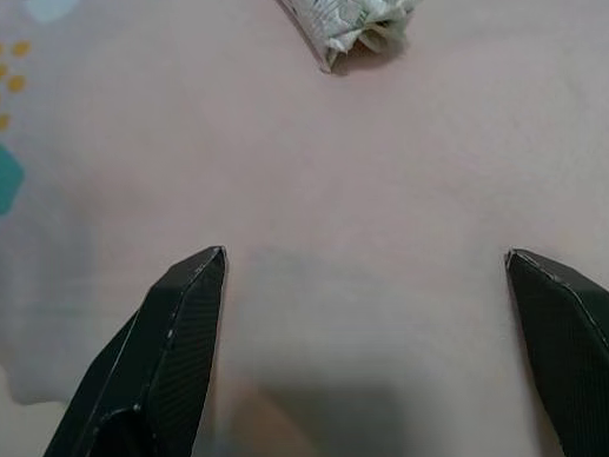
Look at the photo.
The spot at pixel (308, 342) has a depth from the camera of 0.10 metres.
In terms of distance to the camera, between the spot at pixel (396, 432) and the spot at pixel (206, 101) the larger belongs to the spot at pixel (206, 101).
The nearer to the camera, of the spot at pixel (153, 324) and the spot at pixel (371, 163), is the spot at pixel (153, 324).
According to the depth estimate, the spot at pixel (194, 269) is 0.10 metres from the camera.
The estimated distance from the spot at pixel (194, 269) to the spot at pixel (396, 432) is 0.05 metres.
